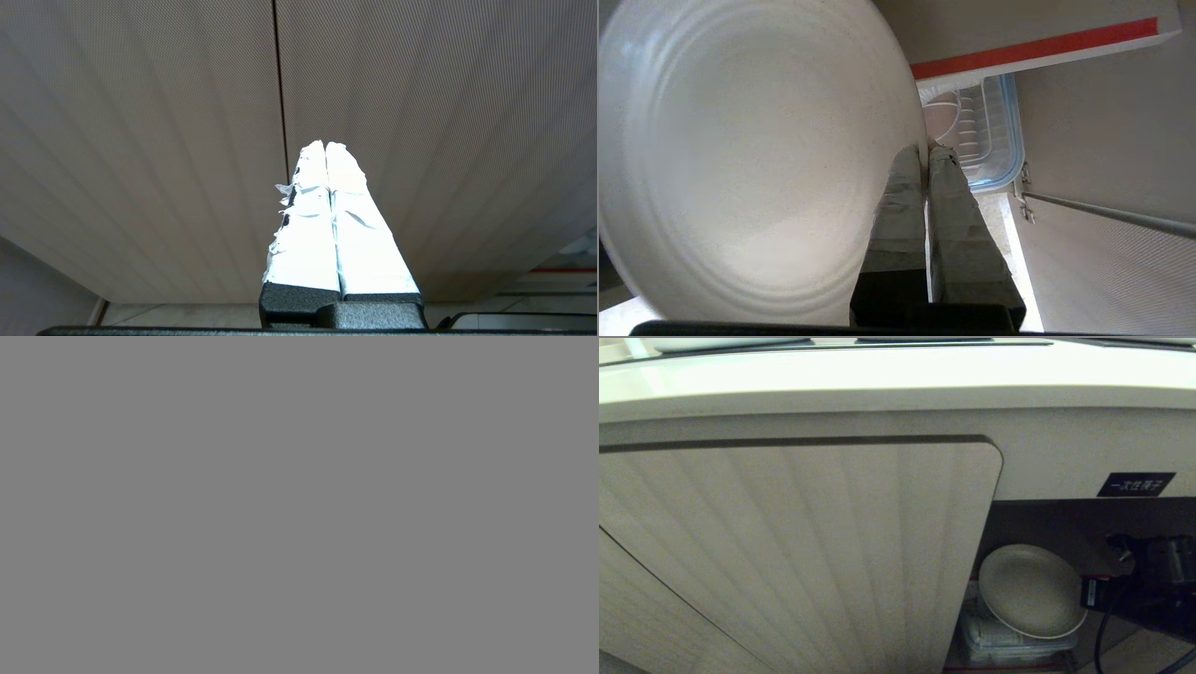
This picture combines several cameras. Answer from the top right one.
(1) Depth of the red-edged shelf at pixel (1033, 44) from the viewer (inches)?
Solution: 6.5in
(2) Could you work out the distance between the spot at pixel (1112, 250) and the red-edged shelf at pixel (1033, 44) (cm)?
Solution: 18.9cm
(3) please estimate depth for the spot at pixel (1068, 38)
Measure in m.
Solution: 0.161m
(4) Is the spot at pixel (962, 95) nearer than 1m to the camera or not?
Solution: yes
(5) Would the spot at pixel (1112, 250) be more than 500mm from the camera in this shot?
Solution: no
